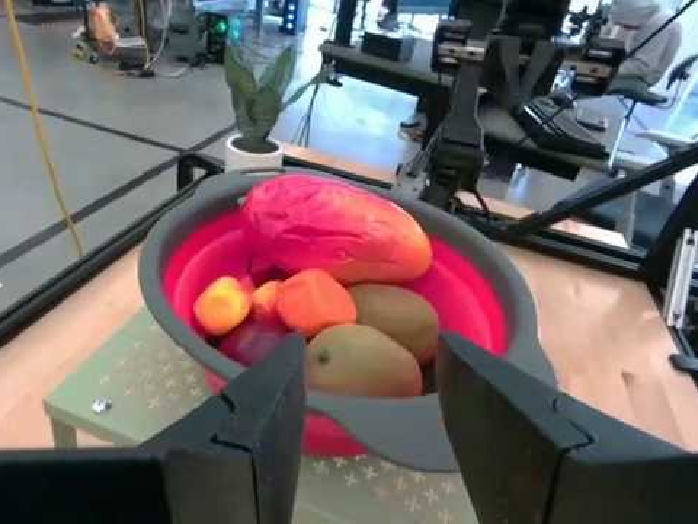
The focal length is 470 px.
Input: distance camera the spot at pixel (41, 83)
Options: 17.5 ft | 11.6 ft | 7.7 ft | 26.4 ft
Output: 11.6 ft
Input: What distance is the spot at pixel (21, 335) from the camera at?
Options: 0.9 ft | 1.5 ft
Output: 1.5 ft
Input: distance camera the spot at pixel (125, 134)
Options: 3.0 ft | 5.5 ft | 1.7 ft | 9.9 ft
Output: 9.9 ft
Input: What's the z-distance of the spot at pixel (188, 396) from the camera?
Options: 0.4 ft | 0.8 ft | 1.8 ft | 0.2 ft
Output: 0.8 ft
